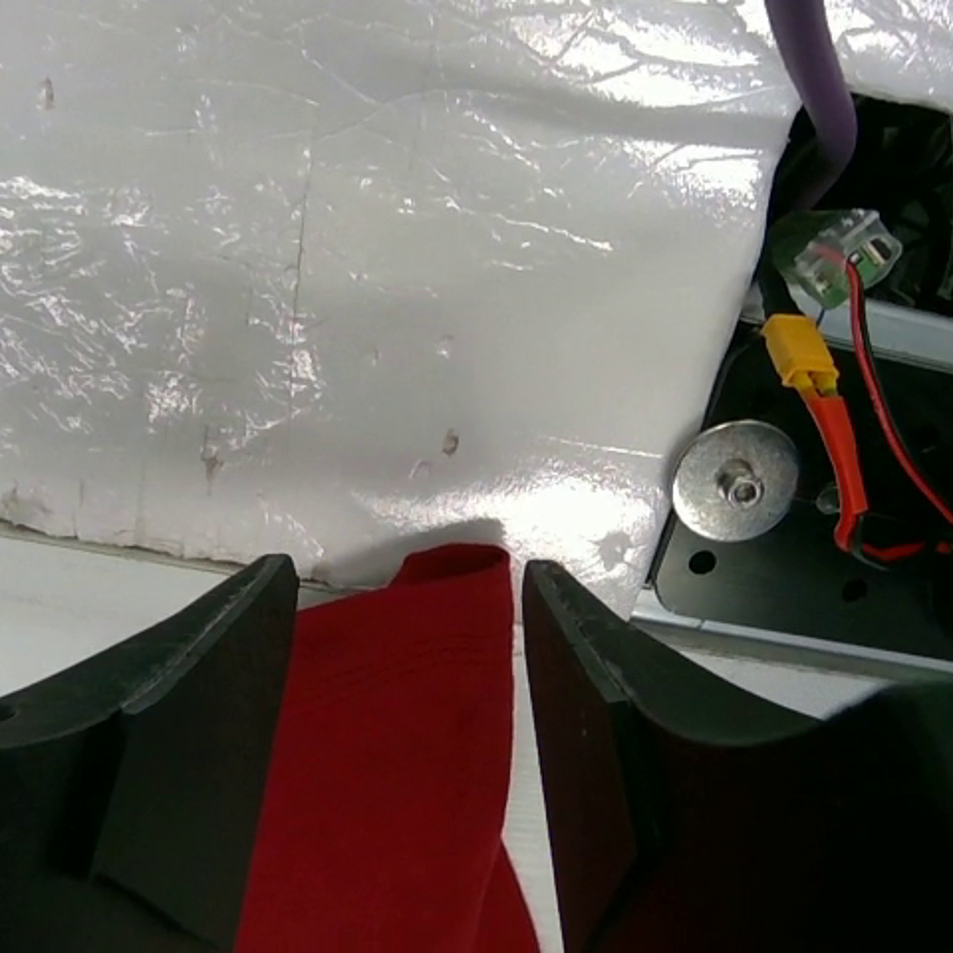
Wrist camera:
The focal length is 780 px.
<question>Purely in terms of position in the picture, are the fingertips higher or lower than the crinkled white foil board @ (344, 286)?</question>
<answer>Lower</answer>
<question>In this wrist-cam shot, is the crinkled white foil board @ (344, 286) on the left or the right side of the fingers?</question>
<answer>Left</answer>
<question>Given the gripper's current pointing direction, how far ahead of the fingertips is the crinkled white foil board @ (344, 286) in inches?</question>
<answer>About 2.1 inches</answer>
